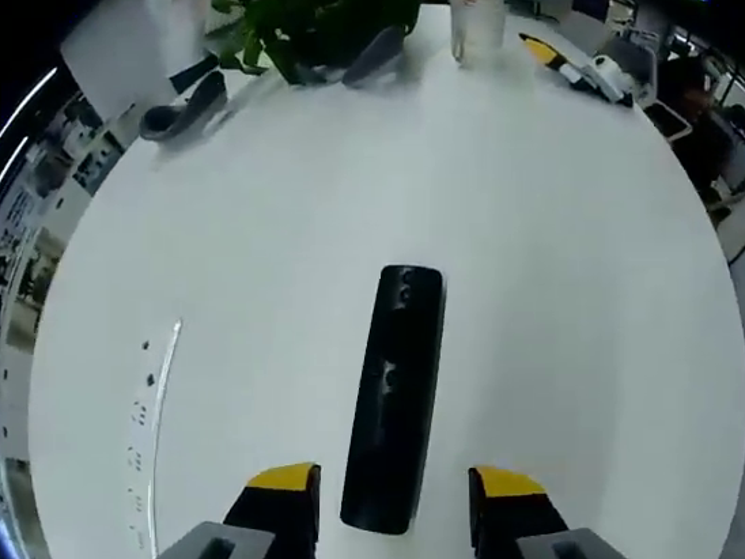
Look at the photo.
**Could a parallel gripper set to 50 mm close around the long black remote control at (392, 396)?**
yes

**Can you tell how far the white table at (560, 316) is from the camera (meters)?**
It's about 0.160 m away.

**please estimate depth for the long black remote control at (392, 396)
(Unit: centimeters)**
I'd say 14.2 cm.

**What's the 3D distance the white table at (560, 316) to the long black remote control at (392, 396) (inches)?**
About 4.5 in, straight-line.

